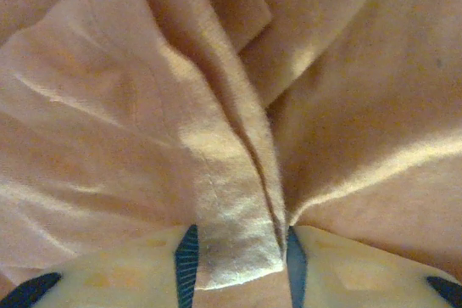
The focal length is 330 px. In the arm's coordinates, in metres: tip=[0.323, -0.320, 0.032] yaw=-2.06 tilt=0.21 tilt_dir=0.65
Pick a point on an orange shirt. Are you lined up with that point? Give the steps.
Orange shirt: at (225, 168)
Spot straight below the gripper: (241, 221)
Gap right in the image: about -0.004 m
Gap up in the image: about 0.017 m
Image right, in the arm's axes = (cos(yaw), sin(yaw)) = (cos(-2.06), sin(-2.06)) = (-0.470, -0.883)
Image up, in the arm's axes = (-sin(yaw), cos(yaw)) = (0.883, -0.470)
Move = gap right * image right + gap up * image up = -0.004 * (-0.470, -0.883) + 0.017 * (0.883, -0.470) = (0.017, -0.004) m
Goal = tip + move = (0.323, -0.320) + (0.017, -0.004) = (0.340, -0.324) m
Distance to move = sqrt(0.017^2 + (-0.004)^2) = 0.017 m
Lined up (within 0.02 m)? 0.017 < 0.02, so yes
